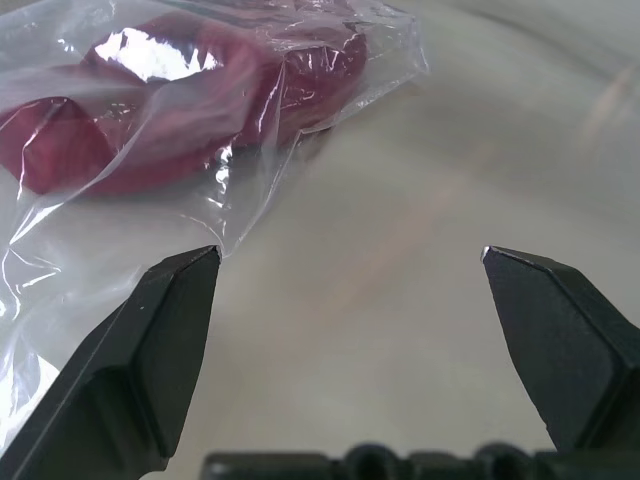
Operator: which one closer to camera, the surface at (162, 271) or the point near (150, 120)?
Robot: I'd say the surface at (162, 271).
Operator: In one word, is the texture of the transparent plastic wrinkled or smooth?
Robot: Wrinkled
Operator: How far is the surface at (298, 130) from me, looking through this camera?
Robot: 207 millimetres, roughly.
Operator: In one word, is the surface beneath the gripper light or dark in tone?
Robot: Light
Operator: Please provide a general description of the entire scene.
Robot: A clear plastic bag holding a dark red item lies on a pale surface in the upper left of the view. Two black gripper fingers extend into the view from the lower left and lower right, with an open space between them. Part of a black mechanism is also visible along the bottom edge.
